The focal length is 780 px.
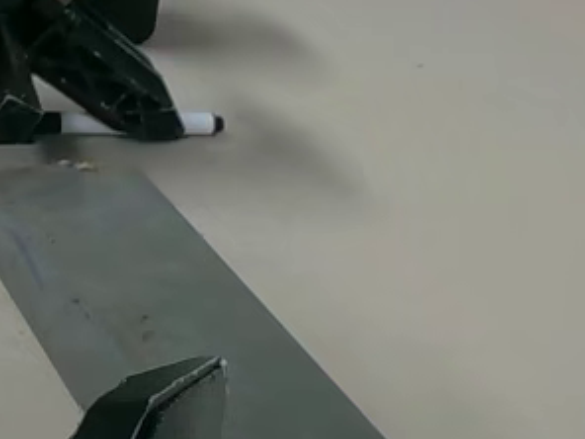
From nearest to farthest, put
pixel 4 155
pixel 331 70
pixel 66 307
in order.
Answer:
pixel 66 307
pixel 4 155
pixel 331 70

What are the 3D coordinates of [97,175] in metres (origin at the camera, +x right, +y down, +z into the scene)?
(-0.063, -0.014, 0.262)

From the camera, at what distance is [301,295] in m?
0.272

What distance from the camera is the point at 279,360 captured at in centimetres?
20.3

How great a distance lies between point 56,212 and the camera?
0.242 metres

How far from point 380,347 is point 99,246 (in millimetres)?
95

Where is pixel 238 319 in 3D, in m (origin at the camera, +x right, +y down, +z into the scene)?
(-0.015, 0.027, 0.215)

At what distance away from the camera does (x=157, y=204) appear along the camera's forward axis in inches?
10.05

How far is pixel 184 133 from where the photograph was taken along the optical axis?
0.353 metres

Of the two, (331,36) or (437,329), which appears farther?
(331,36)

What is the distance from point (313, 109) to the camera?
408 mm

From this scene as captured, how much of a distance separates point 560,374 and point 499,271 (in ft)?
0.202

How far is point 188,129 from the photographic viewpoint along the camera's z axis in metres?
0.352

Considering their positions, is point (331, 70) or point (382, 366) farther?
point (331, 70)

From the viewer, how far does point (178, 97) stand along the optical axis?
1.273ft

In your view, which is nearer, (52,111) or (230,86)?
(52,111)

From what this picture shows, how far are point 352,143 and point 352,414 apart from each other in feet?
0.702

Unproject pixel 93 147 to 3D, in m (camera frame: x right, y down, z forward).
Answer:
(-0.081, -0.029, 0.332)

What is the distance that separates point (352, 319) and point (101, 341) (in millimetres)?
93

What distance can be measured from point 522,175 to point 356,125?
89 millimetres

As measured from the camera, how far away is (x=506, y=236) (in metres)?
0.340

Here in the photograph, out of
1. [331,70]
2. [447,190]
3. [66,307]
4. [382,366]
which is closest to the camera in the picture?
[66,307]

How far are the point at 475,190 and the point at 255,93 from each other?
12.2cm
